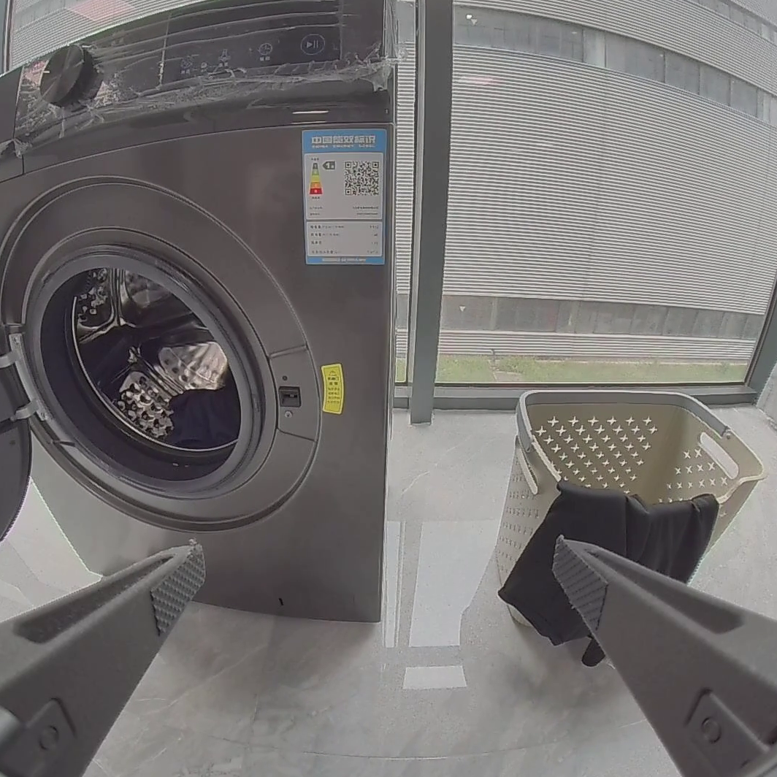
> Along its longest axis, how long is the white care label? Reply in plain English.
The estimated length of the white care label is 4.3 inches.
